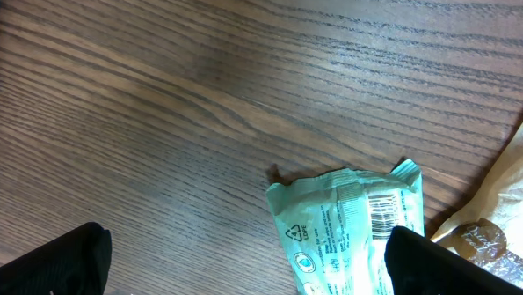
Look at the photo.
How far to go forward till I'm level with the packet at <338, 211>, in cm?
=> 4.8 cm
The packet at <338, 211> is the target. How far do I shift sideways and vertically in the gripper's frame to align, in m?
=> 0.052 m to the right; 0.029 m down
